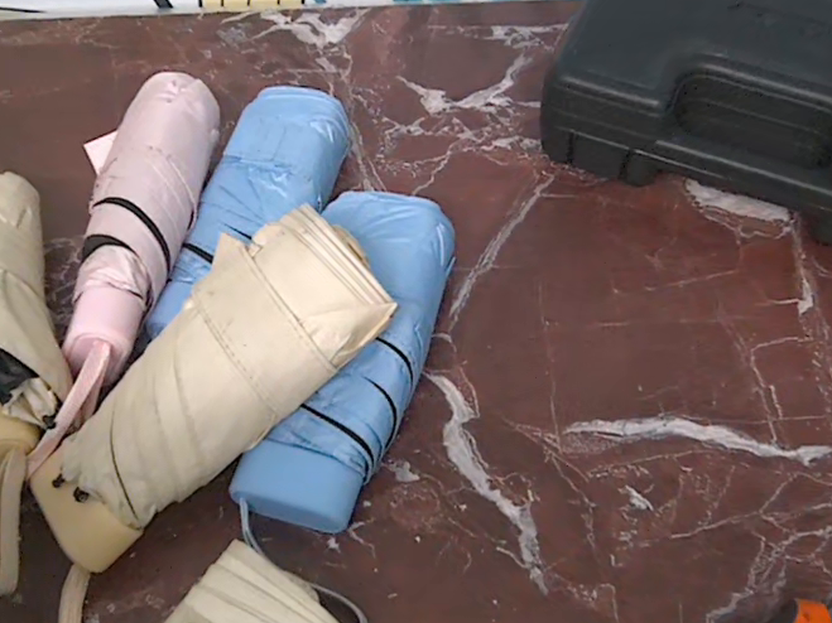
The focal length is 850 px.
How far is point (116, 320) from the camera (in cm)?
38.5
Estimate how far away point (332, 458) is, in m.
0.368
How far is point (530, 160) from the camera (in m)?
0.513
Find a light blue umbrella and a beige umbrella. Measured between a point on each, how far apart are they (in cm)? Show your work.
Light blue umbrella: pixel (303, 477), depth ≈ 36.3 cm
Beige umbrella: pixel (287, 308), depth ≈ 35.7 cm
Difference in the image plane ≈ 6.8 cm
Depth difference = 36.3 - 35.7 = 0.6 cm
Distance = √(difference in the image plane² + depth difference²) = √(6.8² + 0.6²) = 6.8 cm
